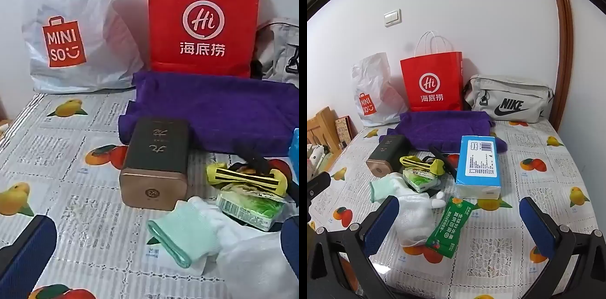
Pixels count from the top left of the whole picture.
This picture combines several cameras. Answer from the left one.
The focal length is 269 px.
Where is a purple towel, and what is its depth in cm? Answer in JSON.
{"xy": [217, 109], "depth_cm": 51.8}
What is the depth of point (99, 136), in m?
0.451
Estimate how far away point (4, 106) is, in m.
0.779
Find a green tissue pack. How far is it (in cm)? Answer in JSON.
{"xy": [250, 207], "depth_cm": 28.7}
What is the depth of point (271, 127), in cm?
47.1
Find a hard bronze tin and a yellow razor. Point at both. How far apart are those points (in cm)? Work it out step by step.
Hard bronze tin: pixel (156, 161), depth ≈ 32.1 cm
Yellow razor: pixel (245, 176), depth ≈ 31.3 cm
Offset across the image ≈ 10.9 cm
Depth offset = 32.1 - 31.3 = 0.8 cm
Total distance = √(offset across the image² + depth offset²) = √(10.9² + 0.8²) = 10.9 cm
